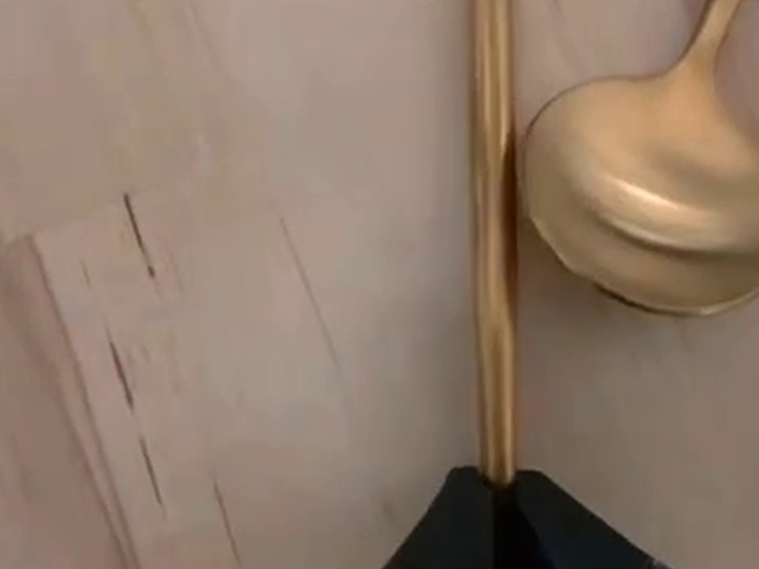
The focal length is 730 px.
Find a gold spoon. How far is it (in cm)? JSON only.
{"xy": [657, 193], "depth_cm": 9.5}
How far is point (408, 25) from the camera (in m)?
0.11
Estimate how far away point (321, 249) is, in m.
0.11
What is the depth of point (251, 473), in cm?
11.2
